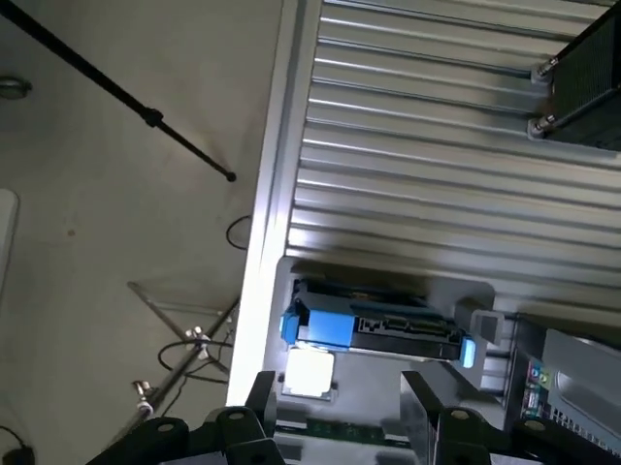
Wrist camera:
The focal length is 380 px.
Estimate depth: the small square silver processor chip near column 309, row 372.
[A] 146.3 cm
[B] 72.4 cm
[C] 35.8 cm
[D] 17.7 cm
C
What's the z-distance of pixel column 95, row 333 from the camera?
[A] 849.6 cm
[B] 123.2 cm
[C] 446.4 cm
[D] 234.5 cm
B
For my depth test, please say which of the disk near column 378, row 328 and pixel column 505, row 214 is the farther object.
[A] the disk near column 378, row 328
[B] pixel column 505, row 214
B
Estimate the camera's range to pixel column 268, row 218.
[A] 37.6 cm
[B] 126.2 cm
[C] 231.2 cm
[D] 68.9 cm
A
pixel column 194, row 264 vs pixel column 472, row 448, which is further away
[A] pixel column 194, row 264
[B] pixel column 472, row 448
A
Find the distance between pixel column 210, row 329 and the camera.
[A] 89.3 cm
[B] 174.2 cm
A
